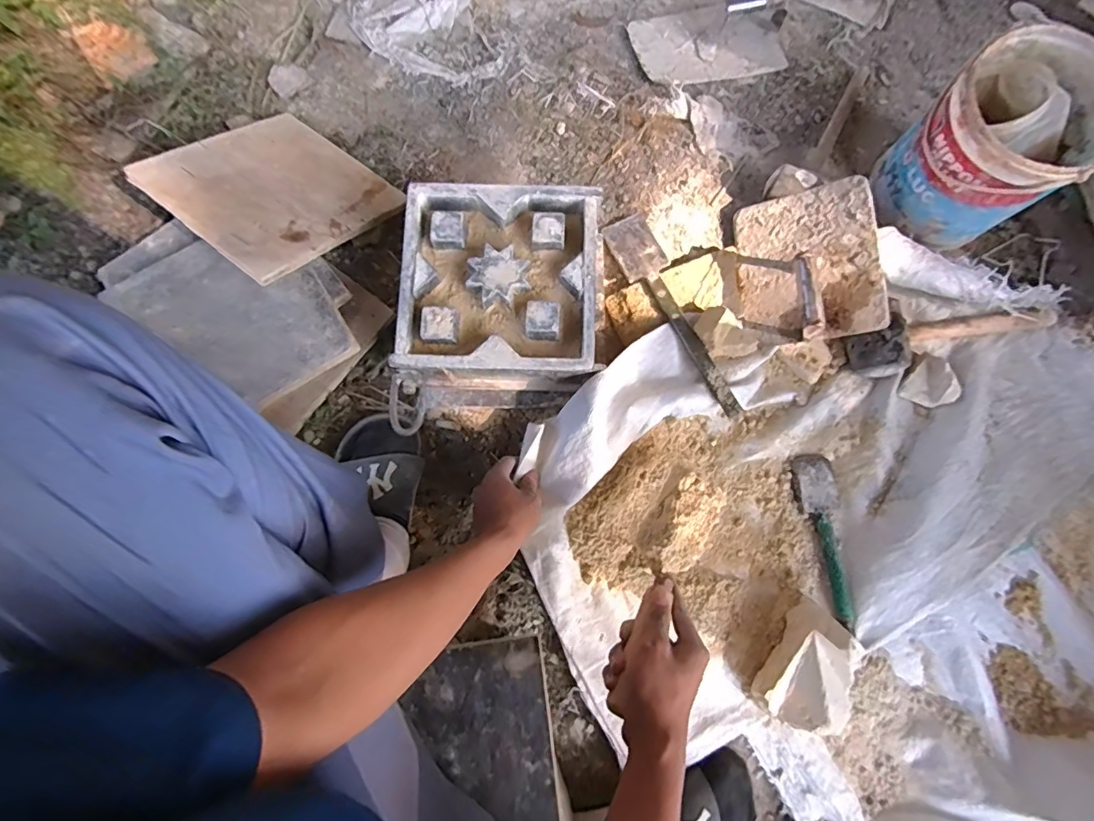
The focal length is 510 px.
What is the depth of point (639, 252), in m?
0.711
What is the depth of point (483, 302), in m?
0.581
